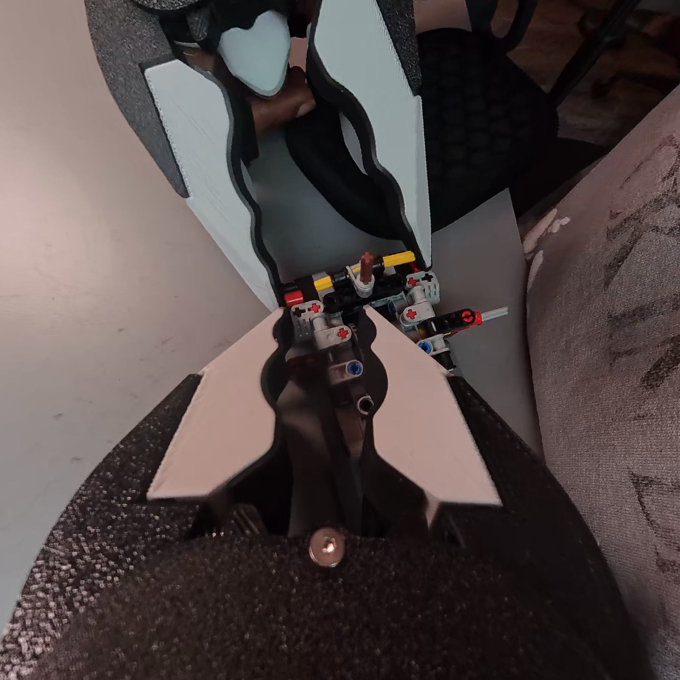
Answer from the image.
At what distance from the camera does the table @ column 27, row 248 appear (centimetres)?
15.4 centimetres
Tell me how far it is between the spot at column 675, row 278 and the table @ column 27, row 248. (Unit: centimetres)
28.6 centimetres
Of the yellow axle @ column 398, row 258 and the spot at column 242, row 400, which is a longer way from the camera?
The yellow axle @ column 398, row 258
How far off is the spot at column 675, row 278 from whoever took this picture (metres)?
0.126 metres
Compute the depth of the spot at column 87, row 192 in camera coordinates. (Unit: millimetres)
169 millimetres
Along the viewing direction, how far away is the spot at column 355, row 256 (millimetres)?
186 millimetres
